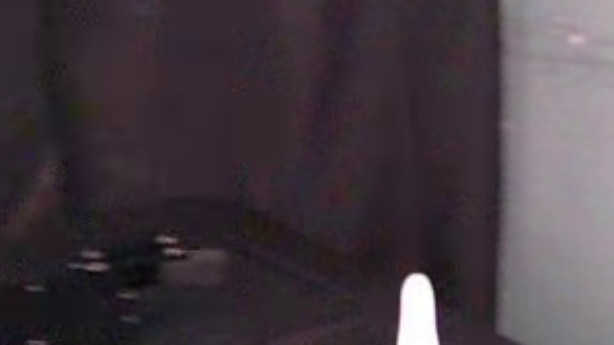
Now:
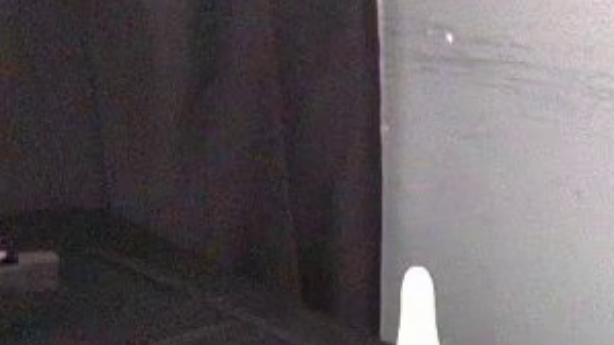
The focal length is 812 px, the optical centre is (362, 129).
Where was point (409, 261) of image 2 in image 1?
[529, 260]
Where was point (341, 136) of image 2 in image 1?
[465, 135]
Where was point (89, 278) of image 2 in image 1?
[230, 267]
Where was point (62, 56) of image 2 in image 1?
[202, 55]
